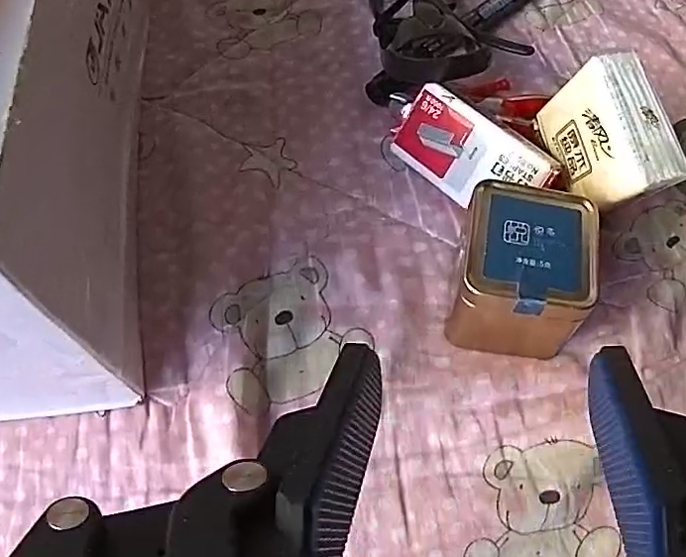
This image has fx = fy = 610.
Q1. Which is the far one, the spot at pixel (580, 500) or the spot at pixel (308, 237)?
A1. The spot at pixel (308, 237).

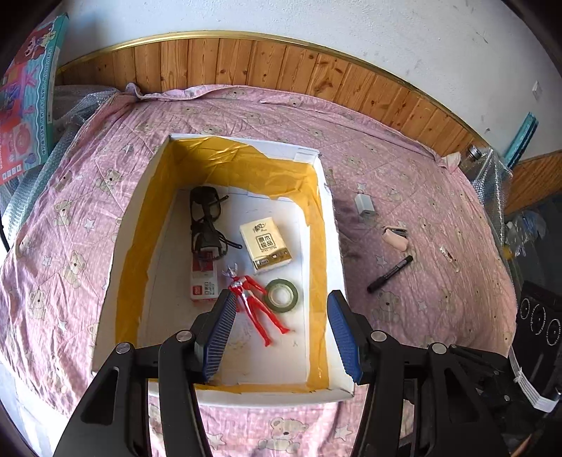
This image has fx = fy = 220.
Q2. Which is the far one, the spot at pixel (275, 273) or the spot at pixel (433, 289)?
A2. The spot at pixel (433, 289).

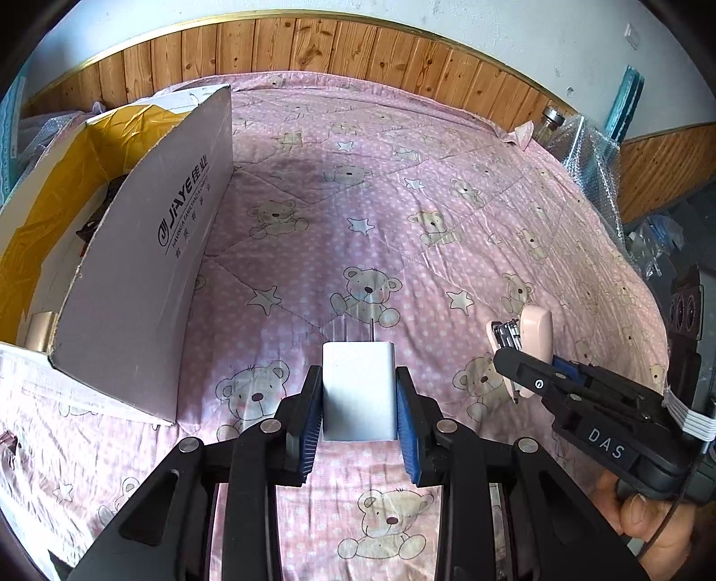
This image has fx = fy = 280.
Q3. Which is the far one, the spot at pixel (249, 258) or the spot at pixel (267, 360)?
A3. The spot at pixel (249, 258).

